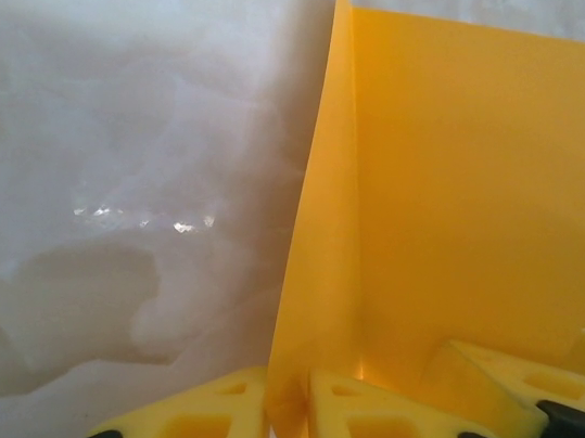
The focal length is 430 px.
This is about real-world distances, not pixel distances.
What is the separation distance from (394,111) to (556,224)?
46mm

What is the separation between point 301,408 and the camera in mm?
88

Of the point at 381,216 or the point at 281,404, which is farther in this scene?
the point at 381,216

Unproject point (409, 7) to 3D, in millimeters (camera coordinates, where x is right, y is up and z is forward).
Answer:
(34, 61, 125)

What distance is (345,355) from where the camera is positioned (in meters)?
0.11

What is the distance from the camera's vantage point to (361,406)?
0.233 ft

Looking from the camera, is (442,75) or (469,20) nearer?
(442,75)

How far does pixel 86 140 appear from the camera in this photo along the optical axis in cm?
7.7

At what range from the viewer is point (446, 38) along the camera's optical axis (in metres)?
0.10

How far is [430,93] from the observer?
101mm

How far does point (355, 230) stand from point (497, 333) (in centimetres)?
4.4

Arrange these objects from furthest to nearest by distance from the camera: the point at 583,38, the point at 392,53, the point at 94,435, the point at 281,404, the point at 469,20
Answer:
1. the point at 583,38
2. the point at 469,20
3. the point at 392,53
4. the point at 281,404
5. the point at 94,435

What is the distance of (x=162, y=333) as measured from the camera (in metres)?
0.09

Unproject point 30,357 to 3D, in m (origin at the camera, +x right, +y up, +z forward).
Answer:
(-0.047, -0.025, 0.074)

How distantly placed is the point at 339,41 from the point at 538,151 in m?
0.05

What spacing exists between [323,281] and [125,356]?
0.146ft

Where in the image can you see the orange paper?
(468, 187)

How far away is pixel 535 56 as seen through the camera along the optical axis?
0.308 feet
